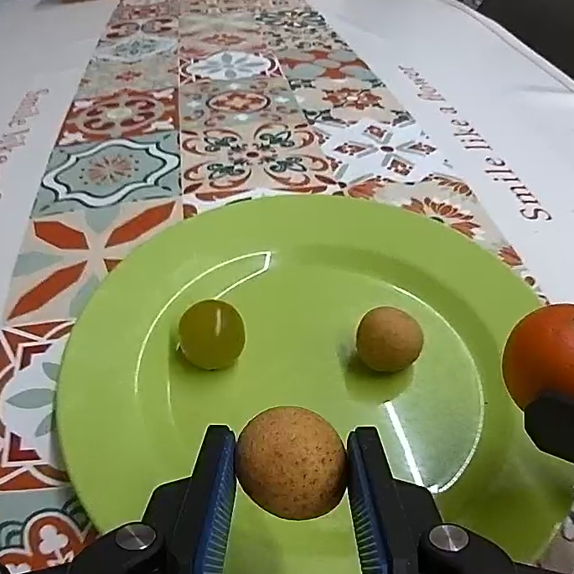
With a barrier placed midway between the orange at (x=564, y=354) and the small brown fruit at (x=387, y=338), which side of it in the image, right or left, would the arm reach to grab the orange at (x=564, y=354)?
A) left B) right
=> B) right
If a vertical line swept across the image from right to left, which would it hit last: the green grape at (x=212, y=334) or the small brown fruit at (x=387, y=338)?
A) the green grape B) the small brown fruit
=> A) the green grape
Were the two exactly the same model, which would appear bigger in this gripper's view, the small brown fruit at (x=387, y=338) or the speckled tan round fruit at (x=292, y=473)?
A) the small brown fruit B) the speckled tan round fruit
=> B) the speckled tan round fruit
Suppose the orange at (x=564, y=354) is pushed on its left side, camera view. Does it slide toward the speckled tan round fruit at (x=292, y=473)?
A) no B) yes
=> A) no
